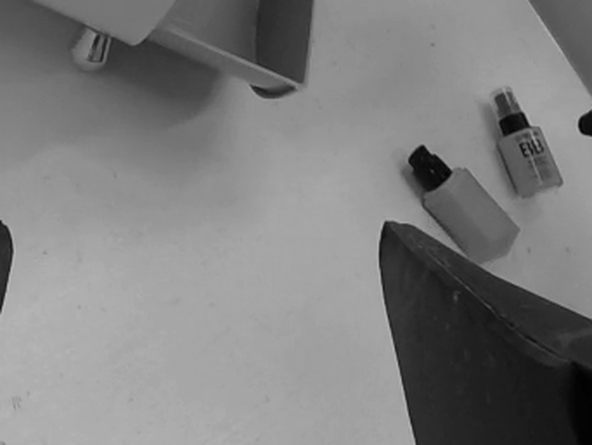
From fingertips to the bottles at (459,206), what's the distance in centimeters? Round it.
40
